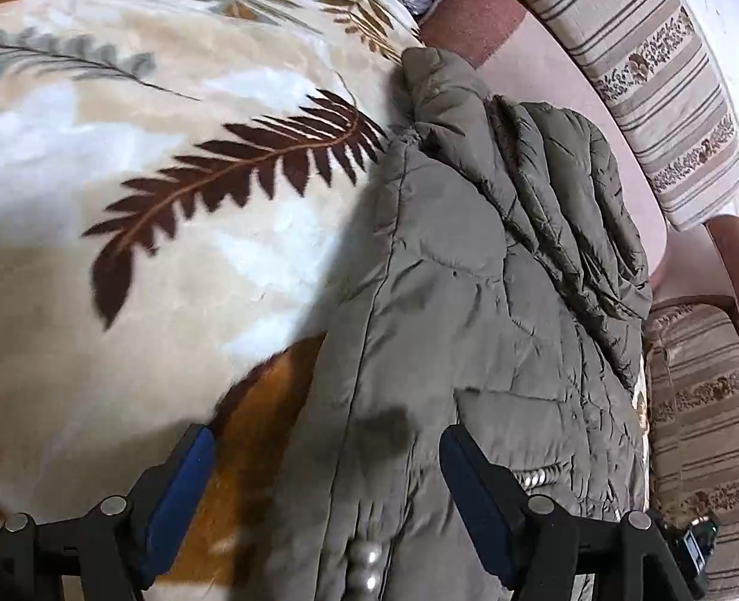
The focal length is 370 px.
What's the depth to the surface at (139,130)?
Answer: 12.6 centimetres
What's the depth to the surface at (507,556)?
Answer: 6.1 centimetres
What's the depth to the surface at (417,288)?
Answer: 16.5 centimetres
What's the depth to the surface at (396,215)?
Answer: 18.1 centimetres
